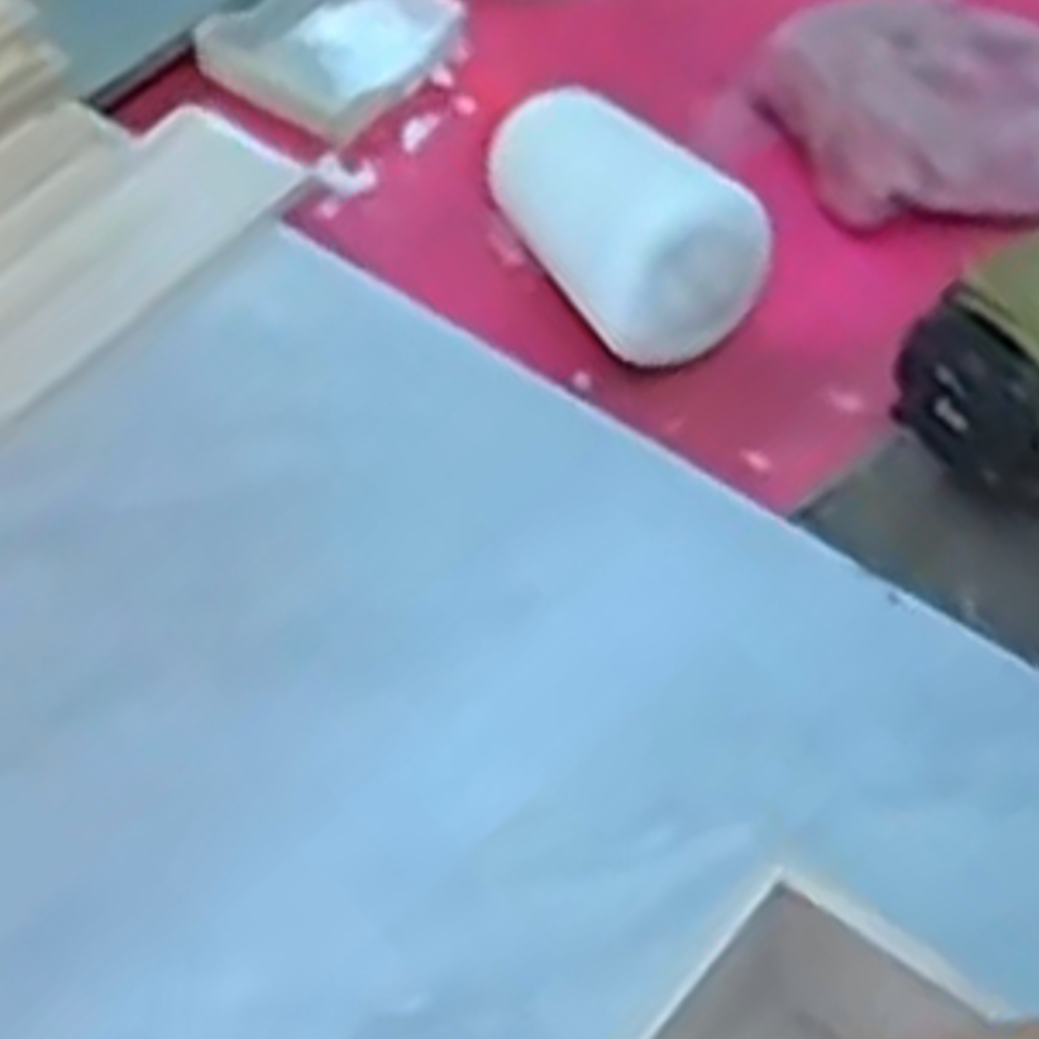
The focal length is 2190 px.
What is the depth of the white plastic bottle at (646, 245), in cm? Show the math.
Edge pixels: (530, 97), (729, 338)
Actual span ≈ 10.3 cm
Span in pixels = √((729 - 530)² + (338 - 97)²) = 313 px
Depth = focal length × actual span / span in pixels = 2190 × 10.3 / 313 = 72.1 cm
